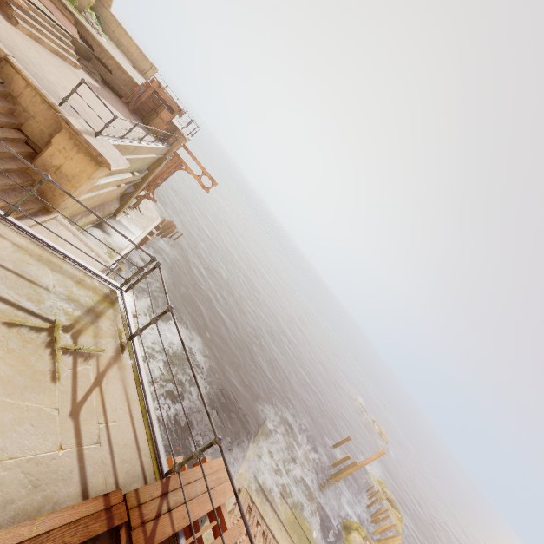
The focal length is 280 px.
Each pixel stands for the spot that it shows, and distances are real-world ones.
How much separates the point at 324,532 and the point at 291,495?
5.43 m

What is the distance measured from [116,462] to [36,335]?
192cm

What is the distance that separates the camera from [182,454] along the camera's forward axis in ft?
45.6

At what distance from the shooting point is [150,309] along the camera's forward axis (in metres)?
18.7

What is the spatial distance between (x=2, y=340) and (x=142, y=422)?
207 cm

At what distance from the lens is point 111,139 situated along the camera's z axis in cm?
877

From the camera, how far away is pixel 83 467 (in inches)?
123

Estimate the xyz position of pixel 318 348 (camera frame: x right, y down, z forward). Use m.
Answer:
(10.92, 17.90, 65.23)

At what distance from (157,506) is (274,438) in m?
20.4

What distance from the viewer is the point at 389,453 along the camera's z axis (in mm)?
57334

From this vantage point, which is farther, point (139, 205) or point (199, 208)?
point (199, 208)

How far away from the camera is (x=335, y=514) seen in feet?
76.4

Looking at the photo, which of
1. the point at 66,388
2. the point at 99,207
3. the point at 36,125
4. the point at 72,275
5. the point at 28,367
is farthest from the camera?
the point at 99,207

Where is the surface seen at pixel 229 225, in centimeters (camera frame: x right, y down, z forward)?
(-1075, -1178, 6970)

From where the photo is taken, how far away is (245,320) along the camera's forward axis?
35.0 metres

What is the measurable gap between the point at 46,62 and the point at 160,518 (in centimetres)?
1235

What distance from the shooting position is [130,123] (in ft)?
42.5

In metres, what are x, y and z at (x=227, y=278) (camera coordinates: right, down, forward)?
(-6.37, 0.99, 39.72)

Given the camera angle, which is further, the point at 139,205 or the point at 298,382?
the point at 298,382

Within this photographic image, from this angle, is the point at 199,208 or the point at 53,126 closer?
the point at 53,126

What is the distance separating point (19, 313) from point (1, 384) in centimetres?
100

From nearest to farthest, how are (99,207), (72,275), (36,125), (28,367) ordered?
(28,367)
(72,275)
(36,125)
(99,207)

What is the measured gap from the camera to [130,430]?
388 cm
